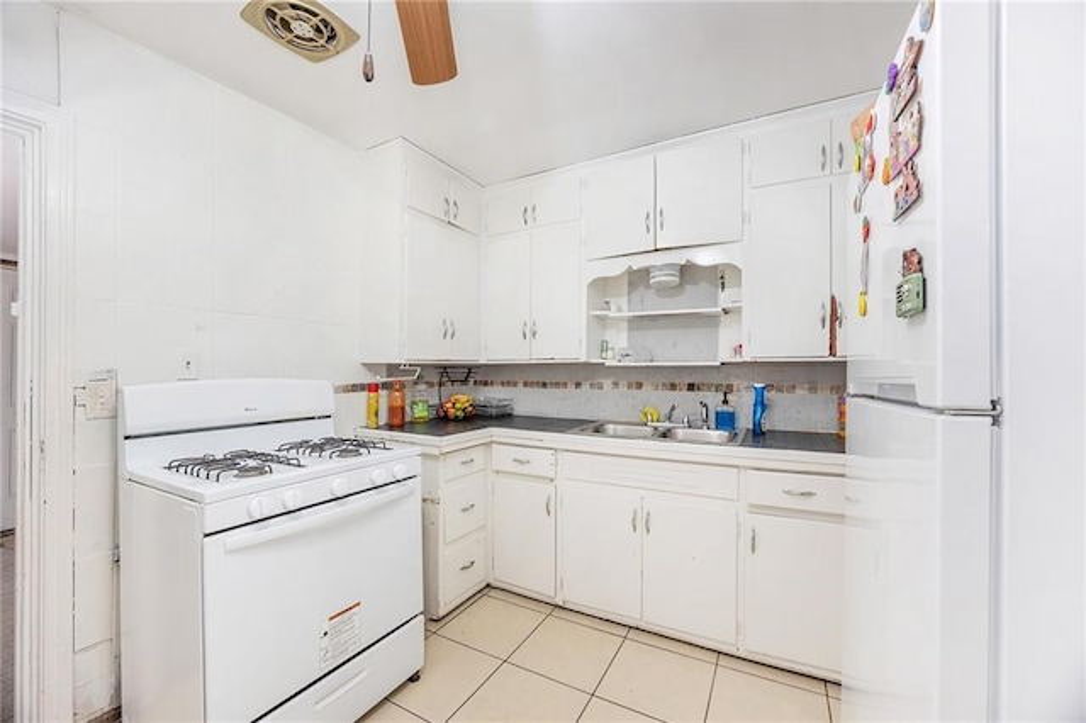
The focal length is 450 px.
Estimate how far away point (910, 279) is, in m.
0.619
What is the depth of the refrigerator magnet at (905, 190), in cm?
64.7
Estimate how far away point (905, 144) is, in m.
0.663
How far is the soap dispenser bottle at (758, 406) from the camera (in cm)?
231.8
